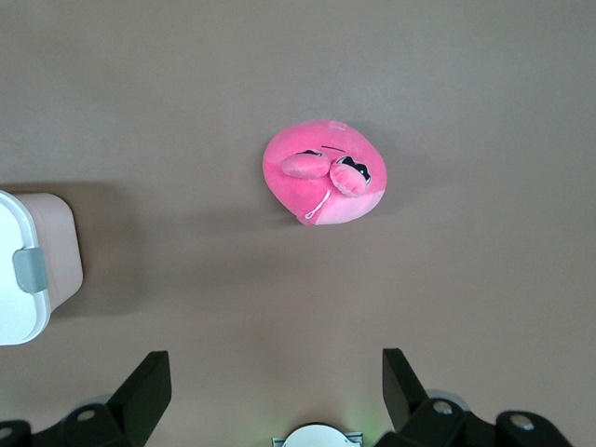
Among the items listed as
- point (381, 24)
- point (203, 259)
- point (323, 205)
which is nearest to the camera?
point (323, 205)

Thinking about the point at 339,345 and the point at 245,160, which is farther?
the point at 339,345

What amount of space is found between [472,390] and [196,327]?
55.8cm

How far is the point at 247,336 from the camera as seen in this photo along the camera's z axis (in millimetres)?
697

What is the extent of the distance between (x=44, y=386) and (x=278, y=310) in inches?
20.41

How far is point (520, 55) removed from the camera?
0.572m

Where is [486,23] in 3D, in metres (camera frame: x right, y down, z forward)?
(0.294, -0.318, 0.563)

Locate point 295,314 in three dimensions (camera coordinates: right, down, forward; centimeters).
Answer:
(-0.9, 16.9, 68.4)

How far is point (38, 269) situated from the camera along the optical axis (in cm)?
51.3

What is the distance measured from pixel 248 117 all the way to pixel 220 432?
637mm

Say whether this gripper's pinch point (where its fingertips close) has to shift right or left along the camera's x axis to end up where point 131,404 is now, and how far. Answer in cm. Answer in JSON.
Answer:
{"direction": "left", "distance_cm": 4.4}

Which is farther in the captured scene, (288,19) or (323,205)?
(288,19)

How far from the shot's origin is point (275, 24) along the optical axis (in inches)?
22.53

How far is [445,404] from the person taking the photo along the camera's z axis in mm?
104

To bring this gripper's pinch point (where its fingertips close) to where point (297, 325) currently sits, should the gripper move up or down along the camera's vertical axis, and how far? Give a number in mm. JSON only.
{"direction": "down", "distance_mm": 132}

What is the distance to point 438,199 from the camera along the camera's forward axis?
628 millimetres

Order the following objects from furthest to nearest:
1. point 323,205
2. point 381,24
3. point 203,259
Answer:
point 203,259, point 381,24, point 323,205

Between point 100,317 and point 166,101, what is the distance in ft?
1.411

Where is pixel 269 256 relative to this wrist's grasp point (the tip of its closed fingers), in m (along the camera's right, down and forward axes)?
(-0.045, -0.002, 0.496)

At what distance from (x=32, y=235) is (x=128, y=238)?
6.59 inches

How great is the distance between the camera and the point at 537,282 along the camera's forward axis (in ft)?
2.150

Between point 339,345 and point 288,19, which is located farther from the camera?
point 339,345

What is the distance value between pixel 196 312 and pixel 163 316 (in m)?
0.065

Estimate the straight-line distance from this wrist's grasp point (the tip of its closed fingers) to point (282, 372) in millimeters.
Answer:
596

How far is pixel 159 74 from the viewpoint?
594 mm

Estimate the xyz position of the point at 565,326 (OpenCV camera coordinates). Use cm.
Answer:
(50.1, 19.1, 67.3)

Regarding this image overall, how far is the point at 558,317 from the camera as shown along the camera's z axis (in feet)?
2.196
